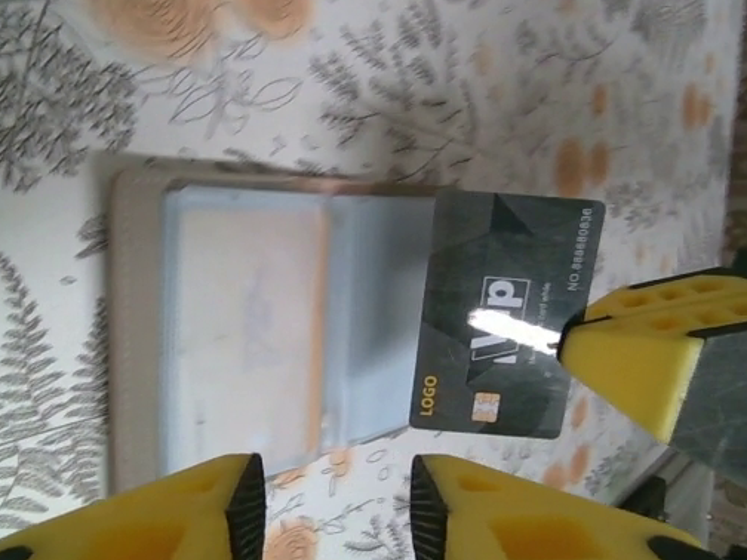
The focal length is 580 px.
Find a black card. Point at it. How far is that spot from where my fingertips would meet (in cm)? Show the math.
Where the fingertips would meet: at (337, 480), depth ~ 9.4 cm
Black card: at (510, 268), depth ~ 18.6 cm
Forward = object depth - fingertip depth = 18.6 - 9.4 = 9.2 cm
Right of the fingertips ~ 5.7 cm
Down from the fingertips ~ -3.4 cm
Total distance = sqrt(forward**2 + right**2 + down**2) = sqrt(9.2**2 + 5.7**2 + (-3.4)**2) = 11.3 cm
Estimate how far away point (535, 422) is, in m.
0.20
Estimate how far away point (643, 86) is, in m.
0.40
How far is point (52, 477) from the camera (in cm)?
15.3
